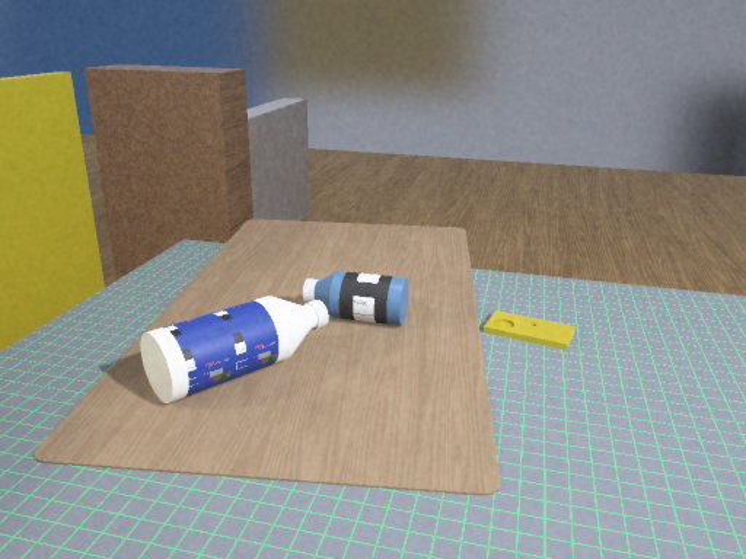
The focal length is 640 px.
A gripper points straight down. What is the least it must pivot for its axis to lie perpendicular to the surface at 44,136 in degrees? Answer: 90
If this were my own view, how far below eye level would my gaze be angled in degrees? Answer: 23
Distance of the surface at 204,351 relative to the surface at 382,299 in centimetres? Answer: 21.8
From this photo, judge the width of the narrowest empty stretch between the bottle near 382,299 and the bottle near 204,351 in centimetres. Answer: 3.1
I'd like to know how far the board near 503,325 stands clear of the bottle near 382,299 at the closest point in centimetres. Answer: 9.2
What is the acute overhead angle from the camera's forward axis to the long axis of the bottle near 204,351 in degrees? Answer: 49
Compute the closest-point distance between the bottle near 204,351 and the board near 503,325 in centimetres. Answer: 18.2
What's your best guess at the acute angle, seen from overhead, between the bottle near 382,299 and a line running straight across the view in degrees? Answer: 13
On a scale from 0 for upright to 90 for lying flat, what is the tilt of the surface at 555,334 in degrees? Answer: 89
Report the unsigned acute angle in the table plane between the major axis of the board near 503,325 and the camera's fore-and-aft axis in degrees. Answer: 65
